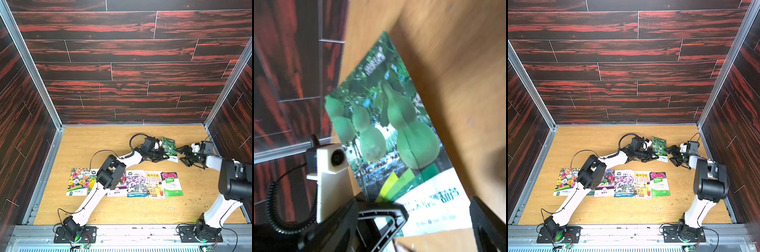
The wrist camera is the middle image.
Query: Is it the packet near (391,130) or pixel (286,59) that's closer to the camera? Answer in a sentence.
Result: From the camera's viewpoint, the closer of the packet near (391,130) and pixel (286,59) is the packet near (391,130).
Query: Identify whichever of pixel (472,26) and pixel (302,162) lies farther from the camera. Answer in a sentence.
Result: Of pixel (472,26) and pixel (302,162), the more distant from the viewpoint is pixel (302,162).
Query: Camera-to-pixel (295,12) range? In centimeters, please. Tell me briefly.
Result: Looking through the camera, pixel (295,12) is about 30 centimetres away.
Query: what is distance of pixel (287,53) to the camera
In centimeters, please. Tell me briefly.
Result: The z-distance from the camera to pixel (287,53) is 37 centimetres.
